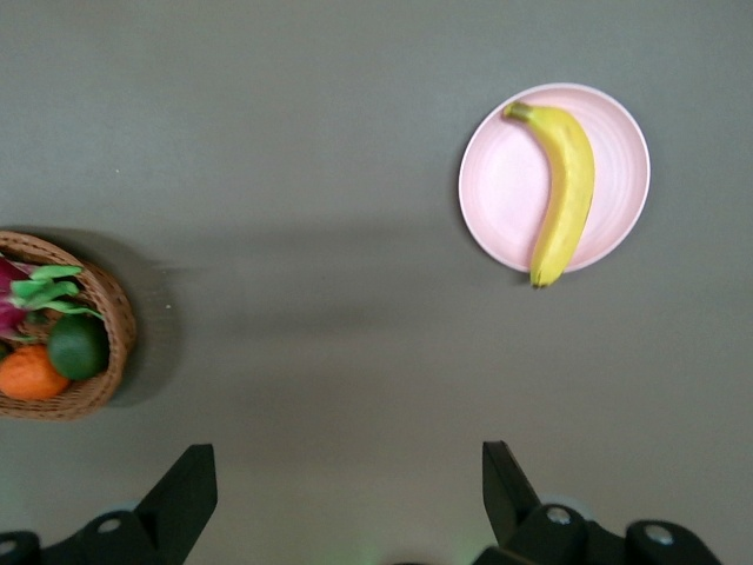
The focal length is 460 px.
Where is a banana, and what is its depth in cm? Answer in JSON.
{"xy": [558, 132], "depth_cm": 45.0}
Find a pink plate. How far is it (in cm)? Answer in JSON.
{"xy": [506, 167], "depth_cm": 49.6}
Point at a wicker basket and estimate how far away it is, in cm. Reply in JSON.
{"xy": [85, 397], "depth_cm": 56.5}
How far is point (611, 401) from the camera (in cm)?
55.6
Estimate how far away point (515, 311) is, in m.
0.542
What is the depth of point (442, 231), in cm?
52.8
